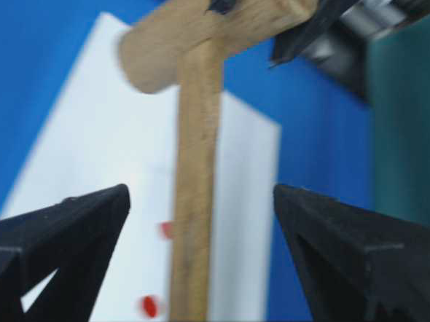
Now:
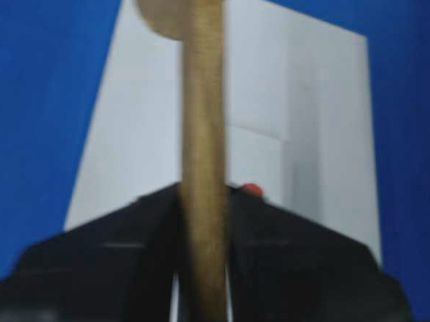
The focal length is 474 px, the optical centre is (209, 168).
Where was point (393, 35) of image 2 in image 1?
[304, 132]
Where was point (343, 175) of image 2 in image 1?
[246, 235]
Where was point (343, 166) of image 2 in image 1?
[247, 228]
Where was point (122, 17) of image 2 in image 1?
[92, 59]
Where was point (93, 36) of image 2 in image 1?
[64, 68]
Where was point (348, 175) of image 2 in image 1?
[249, 236]
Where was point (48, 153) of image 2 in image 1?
[3, 157]
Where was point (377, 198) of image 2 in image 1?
[269, 260]
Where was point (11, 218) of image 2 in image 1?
out of view
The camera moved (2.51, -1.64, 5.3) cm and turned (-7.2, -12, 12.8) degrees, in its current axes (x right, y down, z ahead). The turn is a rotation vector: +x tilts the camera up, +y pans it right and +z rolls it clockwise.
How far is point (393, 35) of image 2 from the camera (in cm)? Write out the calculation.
In image 1: (304, 132)
Lens distortion: small
Without the rotation = (304, 132) rotated by (7.2, 12, -12.8) degrees = (397, 33)
Shift in x = 397 - 393 = 4 px, too small to triangulate
Depth by eye ≈ 43.3 cm
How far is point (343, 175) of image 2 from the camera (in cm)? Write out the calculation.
In image 1: (246, 235)
Lens distortion: small
Without the rotation = (246, 235) rotated by (7.2, 12, -12.8) degrees = (355, 155)
Shift in y = 155 - 175 = -20 px
Pixels from centre = 155 - 168 = -13 px
Depth = (focal length * move down - pixels from centre * move ahead) / shift = (474 * (-1.64) - (-13) * 5.3) / (-20) = (-777.36 - (-68.9)) / (-20) = -708.46 / (-20) = 35.4 cm
